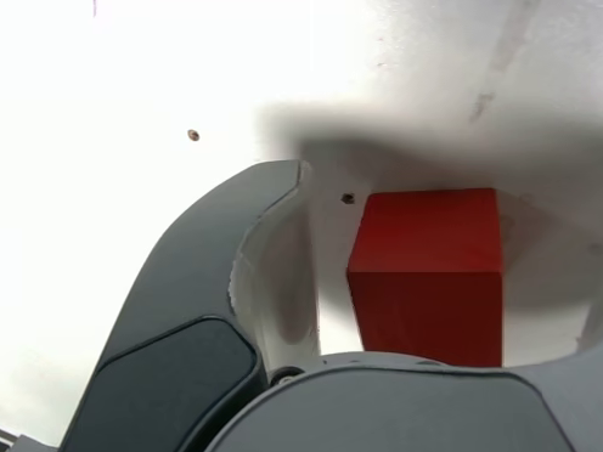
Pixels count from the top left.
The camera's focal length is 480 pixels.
(1) Camera distance of the red cube at (429, 276), in mm? Digits only.
Solution: 117
(2) Distance of the surface at (497, 135) from the lens, in mm? Digits only.
Solution: 137
(3) Can you tell how far the surface at (243, 44) is from the camera, in mm? Digits only.
Solution: 140
(4) Which is closer to where the photo was taken from, the surface at (75, 24) or the surface at (602, 440)?
Solution: surface at (602, 440)
(5) depth of the surface at (218, 292)
(Unit: mm) Digits only.
Solution: 79
